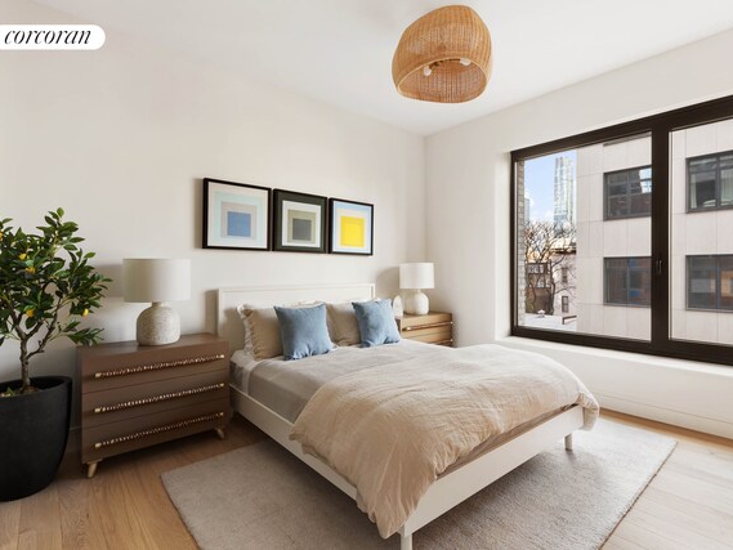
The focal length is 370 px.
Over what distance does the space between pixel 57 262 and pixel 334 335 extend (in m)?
1.89

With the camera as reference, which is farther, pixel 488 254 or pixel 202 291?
pixel 488 254

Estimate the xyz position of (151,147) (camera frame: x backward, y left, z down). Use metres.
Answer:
(-2.77, 1.57, -0.94)

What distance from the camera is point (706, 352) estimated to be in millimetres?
2760

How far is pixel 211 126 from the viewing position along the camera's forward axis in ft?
9.94

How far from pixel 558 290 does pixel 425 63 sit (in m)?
2.77

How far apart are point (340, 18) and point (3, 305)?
256 centimetres

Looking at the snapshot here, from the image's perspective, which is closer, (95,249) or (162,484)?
(162,484)

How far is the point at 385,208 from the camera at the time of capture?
425 cm

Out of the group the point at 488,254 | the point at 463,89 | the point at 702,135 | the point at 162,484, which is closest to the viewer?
the point at 162,484

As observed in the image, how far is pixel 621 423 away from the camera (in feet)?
9.24

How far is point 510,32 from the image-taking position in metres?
2.53

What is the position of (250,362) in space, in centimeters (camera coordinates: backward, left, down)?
(-275, 85, 64)

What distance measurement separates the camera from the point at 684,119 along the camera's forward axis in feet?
9.27

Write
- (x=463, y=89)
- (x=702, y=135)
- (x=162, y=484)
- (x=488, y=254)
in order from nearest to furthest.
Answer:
(x=162, y=484), (x=463, y=89), (x=702, y=135), (x=488, y=254)

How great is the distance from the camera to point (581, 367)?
3.24 metres

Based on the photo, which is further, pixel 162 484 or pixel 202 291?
pixel 202 291

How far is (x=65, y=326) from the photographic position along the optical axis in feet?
7.97

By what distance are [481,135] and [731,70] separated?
78.2 inches

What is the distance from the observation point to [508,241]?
4028 millimetres

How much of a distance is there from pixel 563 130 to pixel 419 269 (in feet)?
6.21

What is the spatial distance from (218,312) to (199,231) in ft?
2.17

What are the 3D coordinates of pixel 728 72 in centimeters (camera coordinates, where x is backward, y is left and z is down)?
(-250, -252, -141)
